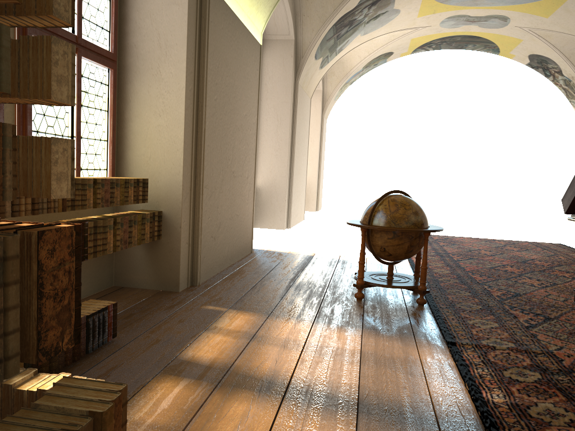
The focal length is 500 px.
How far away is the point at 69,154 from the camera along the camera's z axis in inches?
88.4

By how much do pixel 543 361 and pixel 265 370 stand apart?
2531 mm

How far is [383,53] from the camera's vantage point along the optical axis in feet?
67.7

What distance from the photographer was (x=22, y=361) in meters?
2.14

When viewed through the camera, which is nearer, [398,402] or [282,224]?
[398,402]

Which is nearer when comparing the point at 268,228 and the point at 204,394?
the point at 204,394

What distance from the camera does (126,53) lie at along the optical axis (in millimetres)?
6204

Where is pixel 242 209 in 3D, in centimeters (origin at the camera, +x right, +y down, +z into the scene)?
(-81, -29, 890)

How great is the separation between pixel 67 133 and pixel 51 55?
3.50 metres

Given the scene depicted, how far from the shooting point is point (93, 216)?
516 cm

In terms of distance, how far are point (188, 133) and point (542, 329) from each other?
4.75 metres

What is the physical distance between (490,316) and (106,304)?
430 cm

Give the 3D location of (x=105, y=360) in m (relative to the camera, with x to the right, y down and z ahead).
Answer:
(-1.47, 1.09, 4.03)

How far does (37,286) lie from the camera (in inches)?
82.2

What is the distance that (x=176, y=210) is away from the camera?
20.6ft

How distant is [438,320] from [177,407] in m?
3.39

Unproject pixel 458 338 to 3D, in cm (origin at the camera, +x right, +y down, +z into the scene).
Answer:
(172, 114, 501)

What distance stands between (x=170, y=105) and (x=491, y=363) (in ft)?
15.0

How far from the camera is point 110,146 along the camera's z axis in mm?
6118

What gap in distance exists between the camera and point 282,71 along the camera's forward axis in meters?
13.7

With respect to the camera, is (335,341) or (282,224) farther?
(282,224)

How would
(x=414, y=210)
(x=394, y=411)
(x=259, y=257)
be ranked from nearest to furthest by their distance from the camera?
(x=394, y=411), (x=414, y=210), (x=259, y=257)

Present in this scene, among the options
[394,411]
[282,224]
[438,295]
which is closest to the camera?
[394,411]
